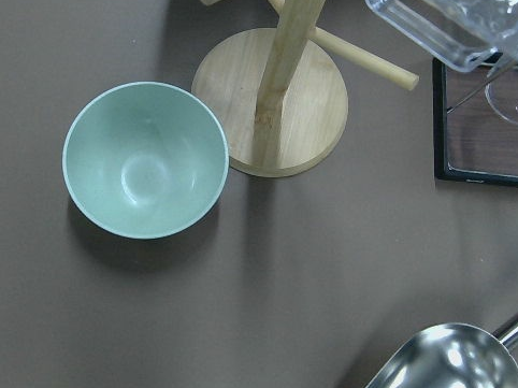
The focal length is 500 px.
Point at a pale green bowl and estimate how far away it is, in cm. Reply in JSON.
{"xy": [145, 149], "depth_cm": 45.3}
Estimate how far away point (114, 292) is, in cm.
43.1
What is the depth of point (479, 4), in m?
0.203
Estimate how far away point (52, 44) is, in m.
0.490
